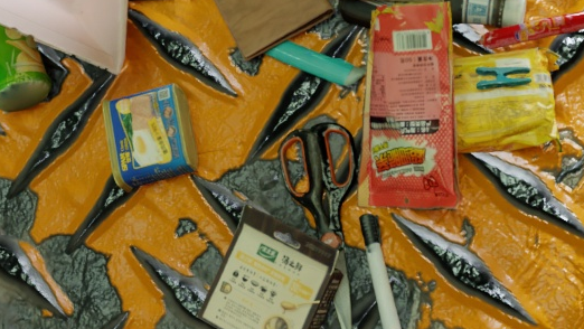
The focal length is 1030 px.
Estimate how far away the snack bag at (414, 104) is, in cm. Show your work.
Opposite edges: (408, 3), (408, 208)
True size ~ 20.6 cm
Apparent size = 208 - 3 = 205 px
Distance = focal length * true size / apparent size = 1030 * 20.6 / 205 = 103.5 cm
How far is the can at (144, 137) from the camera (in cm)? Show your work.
Opposite edges: (137, 93), (161, 180)
True size ~ 9.8 cm
Apparent size = sqrt((161 - 137)**2 + (180 - 93)**2) = 90 px
Distance = focal length * true size / apparent size = 1030 * 9.8 / 90 = 112.2 cm
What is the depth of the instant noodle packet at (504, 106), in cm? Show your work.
Opposite edges: (454, 99), (554, 99)
True size ~ 10.2 cm
Apparent size = 554 - 454 = 100 px
Distance = focal length * true size / apparent size = 1030 * 10.2 / 100 = 105.1 cm
